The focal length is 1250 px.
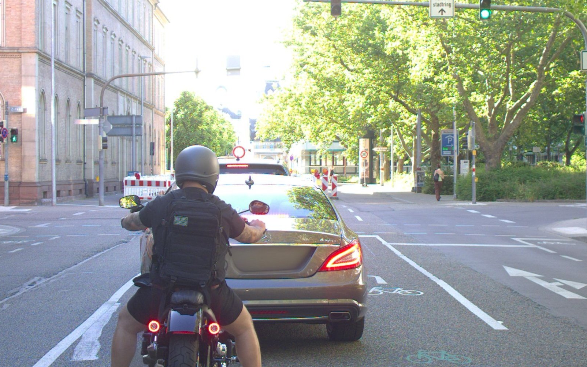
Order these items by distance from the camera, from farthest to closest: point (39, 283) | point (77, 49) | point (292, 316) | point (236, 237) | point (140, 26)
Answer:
point (140, 26)
point (77, 49)
point (39, 283)
point (292, 316)
point (236, 237)

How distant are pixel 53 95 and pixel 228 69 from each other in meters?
7.20

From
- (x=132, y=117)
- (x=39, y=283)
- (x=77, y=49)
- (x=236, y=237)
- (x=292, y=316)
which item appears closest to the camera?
(x=236, y=237)

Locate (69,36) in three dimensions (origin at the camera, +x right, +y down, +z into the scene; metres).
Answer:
(-9.60, -6.24, 53.72)

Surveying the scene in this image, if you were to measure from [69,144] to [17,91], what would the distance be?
6.01 metres

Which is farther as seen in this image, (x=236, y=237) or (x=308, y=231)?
(x=308, y=231)

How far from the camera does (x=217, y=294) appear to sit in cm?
720

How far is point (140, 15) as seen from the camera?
76396mm

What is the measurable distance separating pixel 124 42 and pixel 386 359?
201ft

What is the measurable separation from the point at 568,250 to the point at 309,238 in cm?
1534

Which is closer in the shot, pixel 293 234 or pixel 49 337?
pixel 293 234

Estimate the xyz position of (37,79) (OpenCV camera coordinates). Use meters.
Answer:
(-9.86, -3.97, 48.17)

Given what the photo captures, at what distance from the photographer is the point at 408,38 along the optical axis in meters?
59.9

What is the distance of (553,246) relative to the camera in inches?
993

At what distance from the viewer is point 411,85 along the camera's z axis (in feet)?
229

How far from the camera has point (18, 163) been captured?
48.2m

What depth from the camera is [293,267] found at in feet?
32.0

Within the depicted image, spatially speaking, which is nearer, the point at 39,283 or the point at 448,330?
the point at 448,330

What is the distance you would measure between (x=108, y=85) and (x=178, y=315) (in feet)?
185

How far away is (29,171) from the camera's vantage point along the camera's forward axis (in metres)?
48.3

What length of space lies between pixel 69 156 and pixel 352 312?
45.3 meters

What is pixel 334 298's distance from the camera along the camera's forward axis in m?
9.68

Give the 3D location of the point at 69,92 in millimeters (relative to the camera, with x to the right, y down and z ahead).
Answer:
(-9518, -3853, 53204)
